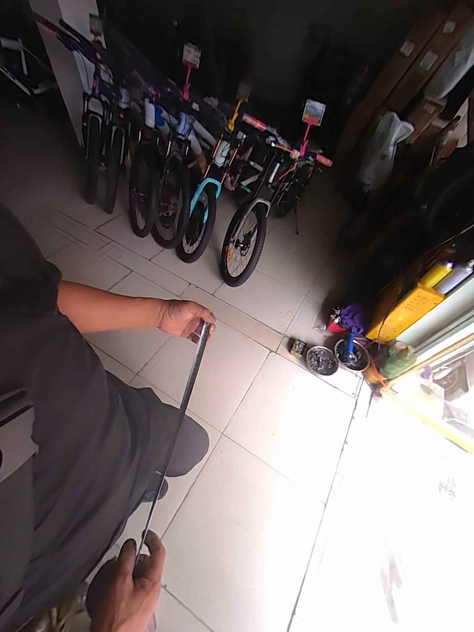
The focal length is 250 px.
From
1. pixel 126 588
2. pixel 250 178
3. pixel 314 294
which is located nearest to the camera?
pixel 126 588

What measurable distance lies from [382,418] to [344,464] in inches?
15.86

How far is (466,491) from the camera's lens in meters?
1.350

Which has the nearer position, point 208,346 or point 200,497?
point 200,497

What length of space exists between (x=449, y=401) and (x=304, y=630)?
5.141 feet

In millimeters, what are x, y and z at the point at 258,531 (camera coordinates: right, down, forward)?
(96, 954, 1100)

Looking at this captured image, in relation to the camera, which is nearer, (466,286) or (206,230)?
(466,286)

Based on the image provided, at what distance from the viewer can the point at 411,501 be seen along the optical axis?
1408 millimetres

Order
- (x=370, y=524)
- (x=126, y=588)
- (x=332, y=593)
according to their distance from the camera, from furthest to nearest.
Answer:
(x=370, y=524) > (x=332, y=593) > (x=126, y=588)

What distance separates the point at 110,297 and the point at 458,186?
160.5 centimetres

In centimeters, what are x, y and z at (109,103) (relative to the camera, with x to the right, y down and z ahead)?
(-87.7, -146.6, 171.1)

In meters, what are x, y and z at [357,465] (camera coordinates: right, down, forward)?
(0.636, 0.786, 1.307)

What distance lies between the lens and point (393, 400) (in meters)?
1.496

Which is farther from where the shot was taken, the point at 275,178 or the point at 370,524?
the point at 275,178

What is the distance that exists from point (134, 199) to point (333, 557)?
2.457m

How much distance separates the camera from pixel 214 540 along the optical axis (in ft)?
3.556

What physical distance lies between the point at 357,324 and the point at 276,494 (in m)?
1.065

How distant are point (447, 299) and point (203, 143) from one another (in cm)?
201.1

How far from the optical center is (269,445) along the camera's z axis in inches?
52.07

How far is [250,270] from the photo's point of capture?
5.523ft

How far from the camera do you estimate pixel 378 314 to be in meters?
1.494

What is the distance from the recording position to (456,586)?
48.00 inches

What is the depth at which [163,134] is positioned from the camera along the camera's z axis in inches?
64.16
